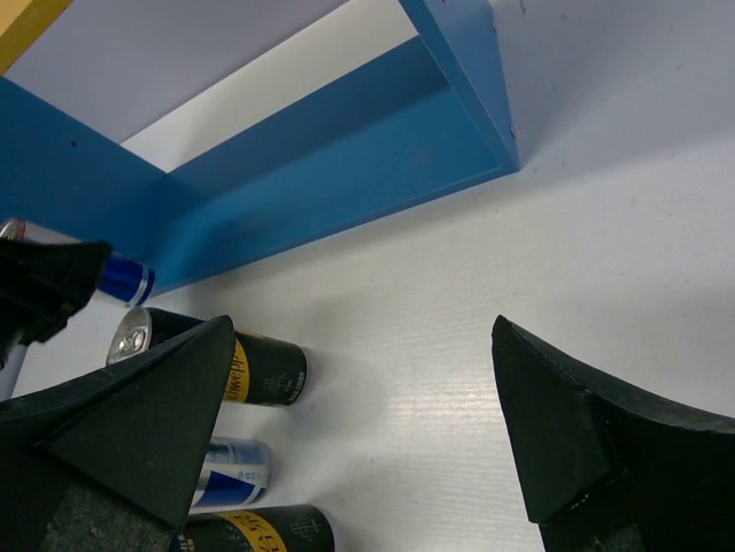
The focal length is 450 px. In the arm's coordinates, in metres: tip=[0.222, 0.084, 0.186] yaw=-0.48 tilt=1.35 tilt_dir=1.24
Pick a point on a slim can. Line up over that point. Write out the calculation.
Slim can: at (236, 470)
Where the gripper would land: (529, 402)
Offset right in the image ≈ -0.222 m
Offset up in the image ≈ -0.040 m
Image right, in the arm's axes = (cos(yaw), sin(yaw)) = (cos(-0.48), sin(-0.48)) = (0.887, -0.462)
Image up, in the arm's axes = (-sin(yaw), cos(yaw)) = (0.462, 0.887)
Move = offset right × image right + offset up × image up = -0.222 × (0.887, -0.462) + (-0.040) × (0.462, 0.887) = (-0.215, 0.067) m
New position = tip + move = (0.222, 0.084) + (-0.215, 0.067) = (0.007, 0.151) m
Distance to move = √((-0.215)² + 0.067²) = 0.225 m
Lined up already (within 0.02 m)? 0.225 ≥ 0.02, so no
